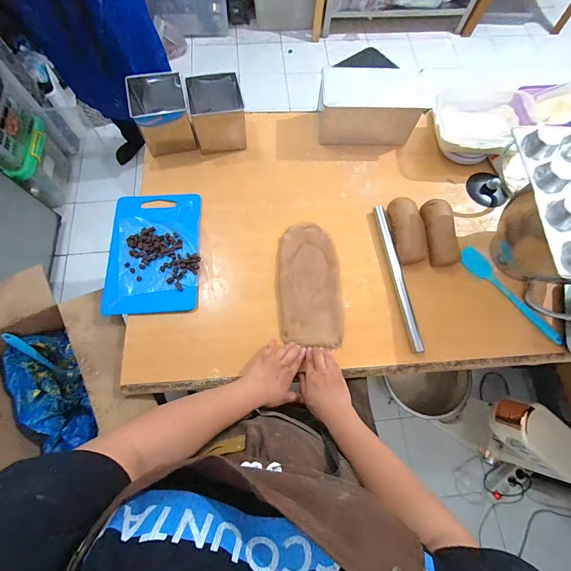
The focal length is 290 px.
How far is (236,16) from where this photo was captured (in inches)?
72.36

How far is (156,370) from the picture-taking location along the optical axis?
1.891 ft

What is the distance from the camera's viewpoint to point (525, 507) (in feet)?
3.62

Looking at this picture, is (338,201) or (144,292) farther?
(338,201)

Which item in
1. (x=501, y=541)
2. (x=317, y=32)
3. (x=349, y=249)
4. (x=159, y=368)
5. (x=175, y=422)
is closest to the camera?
(x=175, y=422)

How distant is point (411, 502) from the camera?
346mm

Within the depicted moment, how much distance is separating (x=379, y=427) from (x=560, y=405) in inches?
25.60

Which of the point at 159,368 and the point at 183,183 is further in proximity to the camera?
the point at 183,183

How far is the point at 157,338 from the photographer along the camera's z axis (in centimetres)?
59.1

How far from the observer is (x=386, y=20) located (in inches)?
72.19

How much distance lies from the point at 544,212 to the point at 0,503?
2.443ft

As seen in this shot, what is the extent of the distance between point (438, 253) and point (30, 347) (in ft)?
3.14

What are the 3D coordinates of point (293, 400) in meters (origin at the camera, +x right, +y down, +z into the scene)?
(0.015, 0.212, 0.540)

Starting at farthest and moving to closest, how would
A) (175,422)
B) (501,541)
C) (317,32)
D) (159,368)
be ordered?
(317,32), (501,541), (159,368), (175,422)

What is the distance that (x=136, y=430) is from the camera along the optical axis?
0.33m

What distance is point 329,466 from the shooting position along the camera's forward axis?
371mm

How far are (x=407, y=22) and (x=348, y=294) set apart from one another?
214.6 centimetres

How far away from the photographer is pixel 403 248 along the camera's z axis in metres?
0.65

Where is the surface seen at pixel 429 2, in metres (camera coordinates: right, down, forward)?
(0.876, -1.715, 1.783)

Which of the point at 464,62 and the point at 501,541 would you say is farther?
the point at 464,62

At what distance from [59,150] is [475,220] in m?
1.77

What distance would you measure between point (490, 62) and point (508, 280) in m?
2.12

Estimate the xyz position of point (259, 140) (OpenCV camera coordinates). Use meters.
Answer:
(-0.071, -0.389, 0.791)
